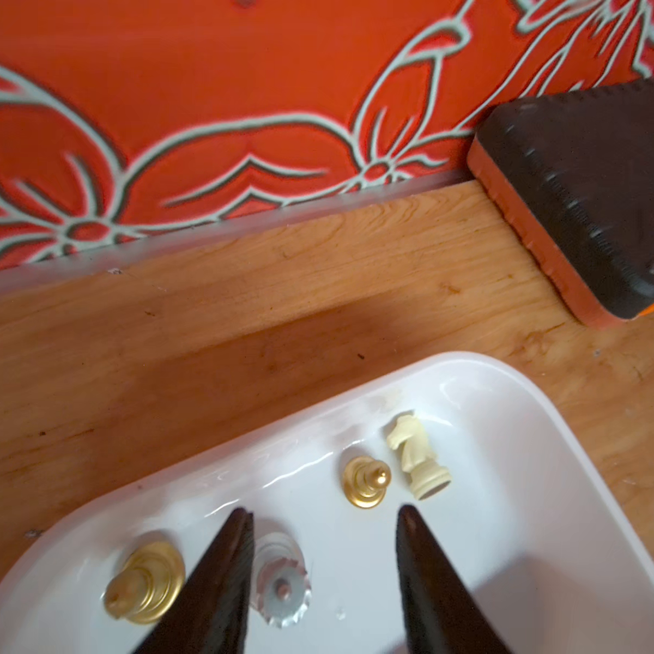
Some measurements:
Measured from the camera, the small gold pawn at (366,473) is 18 centimeters away.
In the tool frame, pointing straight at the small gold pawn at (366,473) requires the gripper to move down.
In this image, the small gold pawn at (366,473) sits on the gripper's right.
